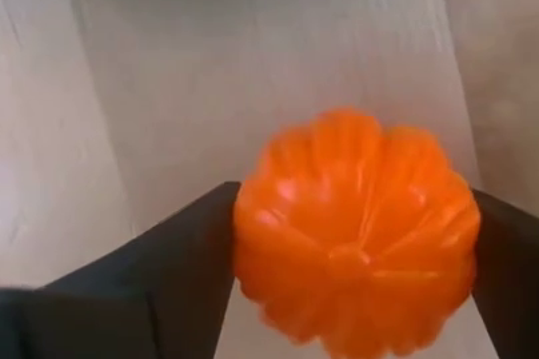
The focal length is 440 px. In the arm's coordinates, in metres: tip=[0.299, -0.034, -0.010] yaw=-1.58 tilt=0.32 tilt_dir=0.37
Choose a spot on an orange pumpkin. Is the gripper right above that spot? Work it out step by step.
Orange pumpkin: pixel (355, 252)
Spot straight below the gripper: (349, 216)
Gap right in the picture ≈ 0.002 m
Gap up in the picture ≈ 0.000 m
Picture right, in the arm's axes = (cos(yaw), sin(yaw)) = (cos(-1.58), sin(-1.58)) = (-0.009, -1.000)
Picture up, in the arm's axes = (-sin(yaw), cos(yaw)) = (1.000, -0.009)
Move = gap right × picture right + gap up × picture up = 0.002 × (-0.009, -1.000) + 0.000 × (1.000, -0.009) = (0.000, -0.002) m
Goal = tip + move = (0.299, -0.034) + (0.000, -0.002) = (0.299, -0.036) m
Distance to move = √(0.000² + (-0.002)²) = 0.002 m
Lined up (within 0.02 m)? 0.002 < 0.02, so yes
